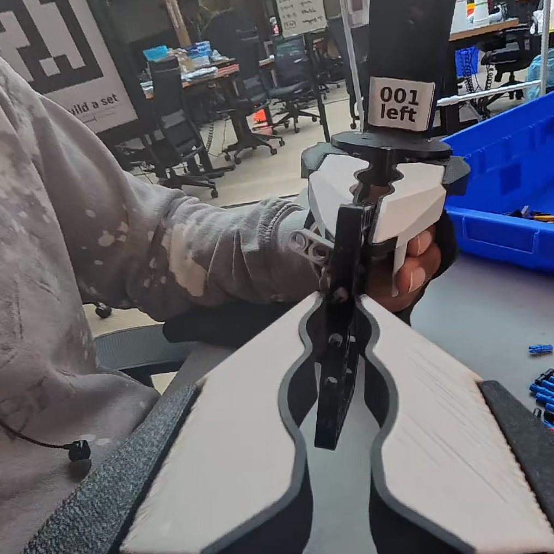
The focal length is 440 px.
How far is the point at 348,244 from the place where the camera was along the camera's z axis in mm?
139

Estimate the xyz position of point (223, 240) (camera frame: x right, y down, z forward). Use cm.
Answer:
(-4.5, -2.9, 42.0)

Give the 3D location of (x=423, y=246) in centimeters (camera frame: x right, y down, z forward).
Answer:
(7.7, -1.5, 22.4)

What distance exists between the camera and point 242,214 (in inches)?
17.10

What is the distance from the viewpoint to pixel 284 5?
236.6 cm

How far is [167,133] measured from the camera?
3654 mm

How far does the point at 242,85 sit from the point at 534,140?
453.6 centimetres

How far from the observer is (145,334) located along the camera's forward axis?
609mm

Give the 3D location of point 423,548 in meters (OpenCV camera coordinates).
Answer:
(0.023, 0.042, 0.060)

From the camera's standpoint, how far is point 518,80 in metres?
4.169

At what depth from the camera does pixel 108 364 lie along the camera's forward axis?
0.572 meters

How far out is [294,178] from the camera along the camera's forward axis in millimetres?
3857

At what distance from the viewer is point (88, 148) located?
42.1 cm

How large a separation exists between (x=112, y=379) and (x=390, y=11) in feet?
1.007
